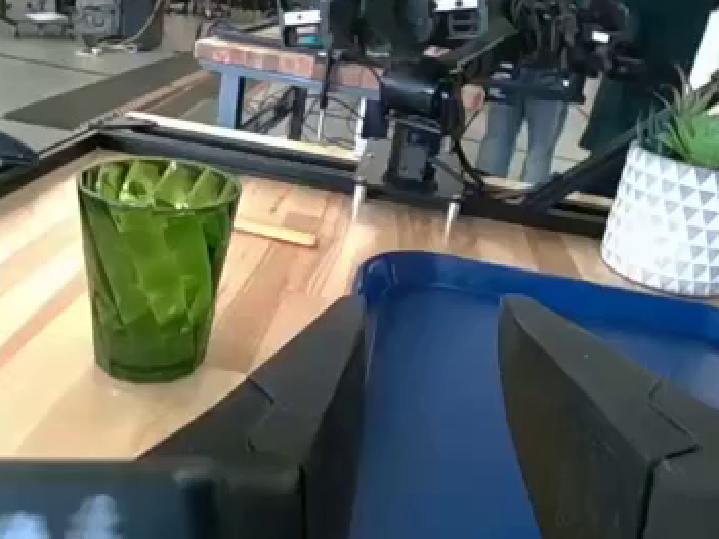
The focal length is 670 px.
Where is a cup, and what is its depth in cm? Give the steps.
Location: (158, 310)
Edge pixels: (159, 158), (159, 380)
Size in pixels = 380 - 158 = 222 px
True size ~ 13.3 cm
Distance from the camera = focal length * true size / size in pixels = 670 * 13.3 / 222 = 40.1 cm
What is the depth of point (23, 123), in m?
3.229
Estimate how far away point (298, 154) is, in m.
0.817
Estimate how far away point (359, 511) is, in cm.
32.8
